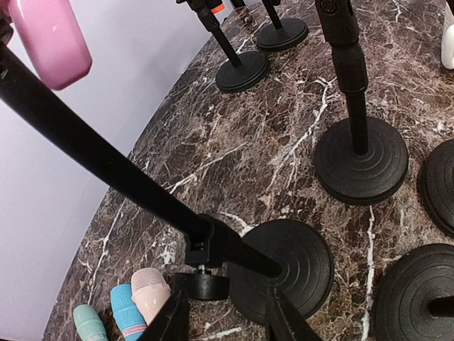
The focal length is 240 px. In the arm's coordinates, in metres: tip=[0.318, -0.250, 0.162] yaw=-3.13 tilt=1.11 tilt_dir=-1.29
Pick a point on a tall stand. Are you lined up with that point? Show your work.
Tall stand: at (362, 153)
Spot straight below the gripper: (301, 308)
Offset right in the image ≈ 0.095 m
Offset up in the image ≈ 0.134 m
Image right, in the arm's axes = (cos(yaw), sin(yaw)) = (cos(-3.13), sin(-3.13)) = (-1.000, -0.012)
Image up, in the arm's axes = (-sin(yaw), cos(yaw)) = (0.012, -1.000)
Move = offset right * image right + offset up * image up = 0.095 * (-1.000, -0.012) + 0.134 * (0.012, -1.000) = (-0.093, -0.135) m
Goal = tip + move = (0.318, -0.250) + (-0.093, -0.135) = (0.225, -0.385) m
Distance to move = sqrt((-0.093)^2 + (-0.135)^2) = 0.164 m
Lined up (within 0.02 m)? 0.164 >= 0.02, so no
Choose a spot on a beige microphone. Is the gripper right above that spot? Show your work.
Beige microphone: at (150, 288)
Spot straight below the gripper: (301, 308)
Offset right in the image ≈ -0.155 m
Offset up in the image ≈ 0.027 m
Image right, in the arm's axes = (cos(yaw), sin(yaw)) = (cos(-3.13), sin(-3.13)) = (-1.000, -0.012)
Image up, in the arm's axes = (-sin(yaw), cos(yaw)) = (0.012, -1.000)
Move = offset right * image right + offset up * image up = -0.155 * (-1.000, -0.012) + 0.027 * (0.012, -1.000) = (0.155, -0.025) m
Goal = tip + move = (0.318, -0.250) + (0.155, -0.025) = (0.473, -0.275) m
Distance to move = sqrt(0.155^2 + (-0.025)^2) = 0.157 m
Lined up (within 0.02 m)? 0.157 >= 0.02, so no
